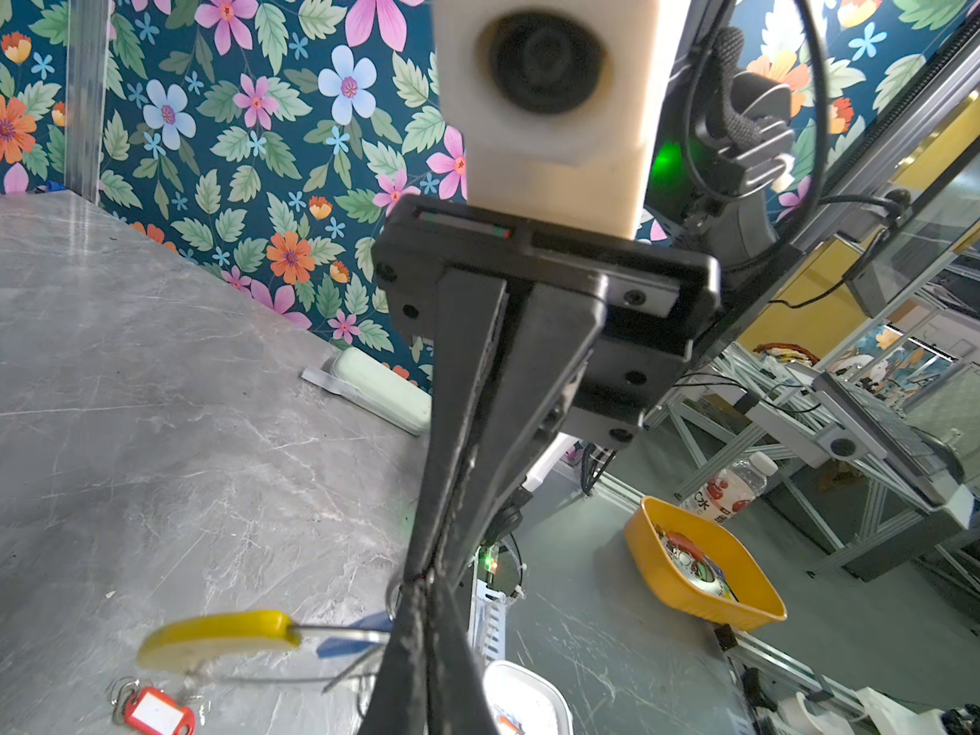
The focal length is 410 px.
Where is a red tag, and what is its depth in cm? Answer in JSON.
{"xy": [154, 702], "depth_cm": 28.9}
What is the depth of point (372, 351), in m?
0.778
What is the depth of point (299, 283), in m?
0.743
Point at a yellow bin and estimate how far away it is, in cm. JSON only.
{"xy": [664, 511], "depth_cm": 72.1}
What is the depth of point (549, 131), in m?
0.073
